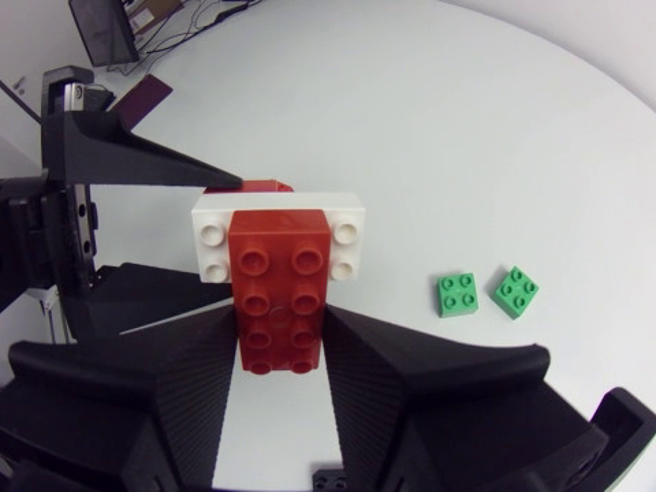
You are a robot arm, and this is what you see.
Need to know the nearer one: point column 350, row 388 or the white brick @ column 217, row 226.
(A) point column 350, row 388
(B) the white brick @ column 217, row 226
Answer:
A
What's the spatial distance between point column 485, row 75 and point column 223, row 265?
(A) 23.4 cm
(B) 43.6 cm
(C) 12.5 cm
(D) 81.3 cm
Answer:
B
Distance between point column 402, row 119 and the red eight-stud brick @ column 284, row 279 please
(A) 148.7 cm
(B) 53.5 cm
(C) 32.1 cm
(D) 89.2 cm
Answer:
C
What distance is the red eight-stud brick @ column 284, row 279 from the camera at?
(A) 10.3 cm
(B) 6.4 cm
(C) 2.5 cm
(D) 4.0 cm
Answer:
A
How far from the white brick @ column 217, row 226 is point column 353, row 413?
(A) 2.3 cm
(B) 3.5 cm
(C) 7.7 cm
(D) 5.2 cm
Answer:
C
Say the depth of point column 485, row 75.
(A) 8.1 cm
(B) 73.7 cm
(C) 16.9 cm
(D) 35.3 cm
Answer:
D
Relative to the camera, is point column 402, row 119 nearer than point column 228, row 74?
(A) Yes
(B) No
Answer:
A
